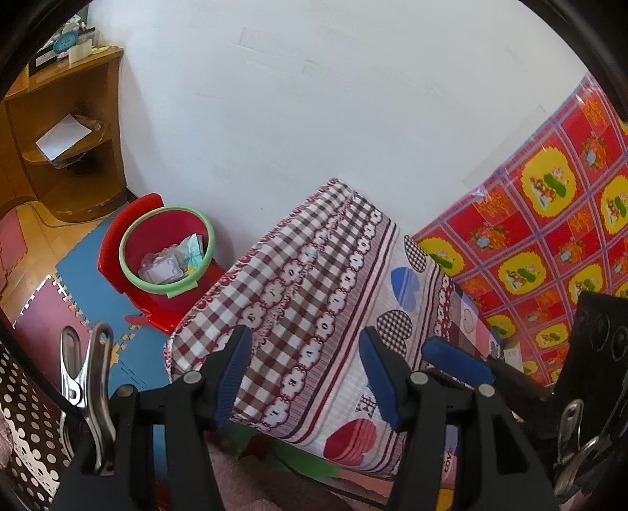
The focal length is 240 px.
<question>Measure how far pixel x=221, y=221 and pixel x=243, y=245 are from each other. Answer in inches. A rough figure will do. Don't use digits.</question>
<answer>four inches</answer>
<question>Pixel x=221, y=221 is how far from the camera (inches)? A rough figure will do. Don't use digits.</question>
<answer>twenty-eight inches</answer>
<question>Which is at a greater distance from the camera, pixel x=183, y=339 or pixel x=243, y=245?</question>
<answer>pixel x=243, y=245</answer>
